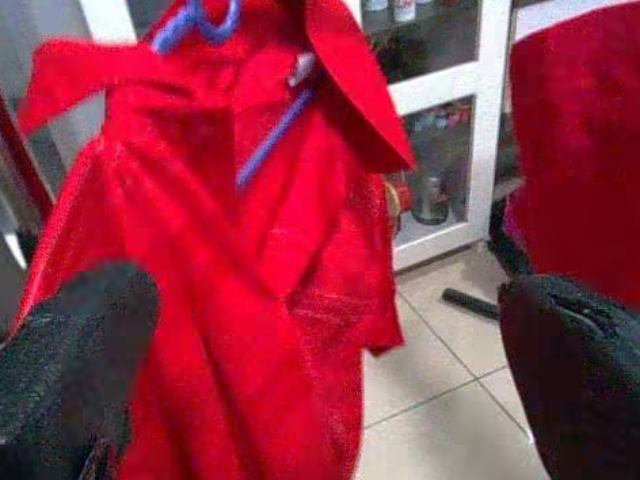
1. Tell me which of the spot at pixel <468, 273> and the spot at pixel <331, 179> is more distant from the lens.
spot at pixel <468, 273>
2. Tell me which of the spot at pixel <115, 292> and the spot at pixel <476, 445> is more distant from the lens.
spot at pixel <476, 445>
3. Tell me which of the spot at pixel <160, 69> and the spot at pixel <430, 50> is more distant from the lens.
spot at pixel <430, 50>
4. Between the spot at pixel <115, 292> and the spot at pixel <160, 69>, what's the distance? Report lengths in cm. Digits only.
12.6
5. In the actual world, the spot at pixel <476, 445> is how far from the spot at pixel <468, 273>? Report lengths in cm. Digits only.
40.8
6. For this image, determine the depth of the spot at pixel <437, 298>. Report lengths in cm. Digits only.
116.3
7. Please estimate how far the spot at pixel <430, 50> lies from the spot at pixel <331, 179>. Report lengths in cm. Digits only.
78.2
